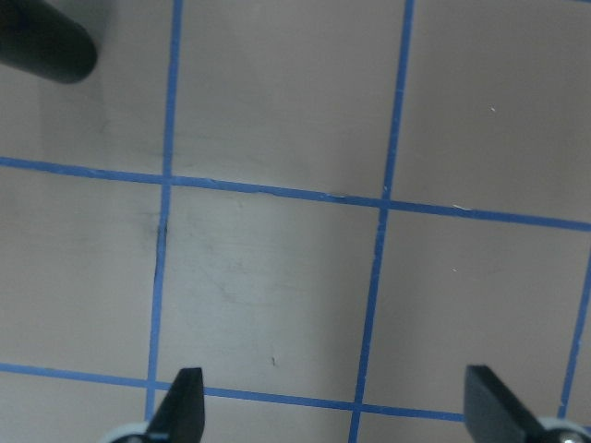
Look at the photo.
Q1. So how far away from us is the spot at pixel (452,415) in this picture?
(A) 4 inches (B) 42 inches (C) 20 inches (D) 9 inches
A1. C

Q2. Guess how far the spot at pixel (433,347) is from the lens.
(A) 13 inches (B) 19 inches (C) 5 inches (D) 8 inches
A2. B

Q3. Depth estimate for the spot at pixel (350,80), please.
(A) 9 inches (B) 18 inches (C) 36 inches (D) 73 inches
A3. B

